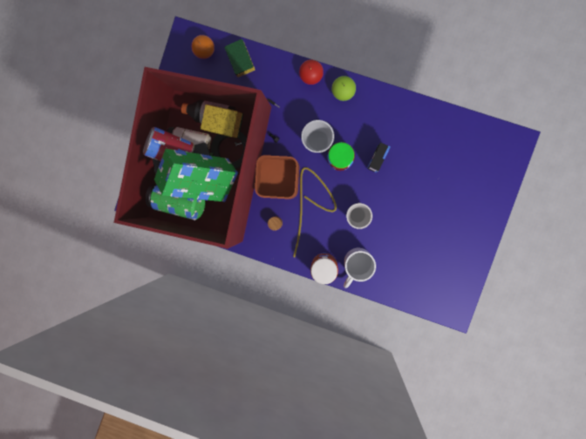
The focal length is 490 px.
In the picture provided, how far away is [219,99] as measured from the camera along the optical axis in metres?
1.427

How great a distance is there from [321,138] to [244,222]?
1.066ft

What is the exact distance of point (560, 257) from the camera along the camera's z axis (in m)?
2.212

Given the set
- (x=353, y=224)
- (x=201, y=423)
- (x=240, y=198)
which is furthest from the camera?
(x=353, y=224)

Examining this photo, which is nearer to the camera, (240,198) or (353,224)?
(240,198)

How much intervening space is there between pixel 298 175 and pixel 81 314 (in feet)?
2.598

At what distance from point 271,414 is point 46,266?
1622mm

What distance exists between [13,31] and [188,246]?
134.4cm

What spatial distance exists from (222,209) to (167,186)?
0.976 ft

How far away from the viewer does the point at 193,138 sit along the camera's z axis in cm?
130.4

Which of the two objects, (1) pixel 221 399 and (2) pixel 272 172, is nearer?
(1) pixel 221 399

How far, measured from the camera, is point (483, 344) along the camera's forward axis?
2.251 metres

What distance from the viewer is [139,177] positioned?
1.323 m

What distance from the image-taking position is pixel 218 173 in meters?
1.207

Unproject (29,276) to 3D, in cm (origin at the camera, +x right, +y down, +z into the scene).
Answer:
(-129.7, 28.0, 239.6)

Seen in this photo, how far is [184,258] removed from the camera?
2336 millimetres

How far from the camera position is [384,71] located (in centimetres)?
223.5

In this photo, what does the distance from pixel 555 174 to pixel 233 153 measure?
1547 mm

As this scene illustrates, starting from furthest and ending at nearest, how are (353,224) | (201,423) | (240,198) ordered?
(353,224)
(240,198)
(201,423)

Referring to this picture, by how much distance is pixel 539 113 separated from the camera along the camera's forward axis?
7.199 ft

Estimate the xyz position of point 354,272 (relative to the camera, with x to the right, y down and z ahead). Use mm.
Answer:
(177, 152, 1417)

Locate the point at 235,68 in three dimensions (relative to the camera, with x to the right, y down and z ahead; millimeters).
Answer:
(-165, -428, 1388)
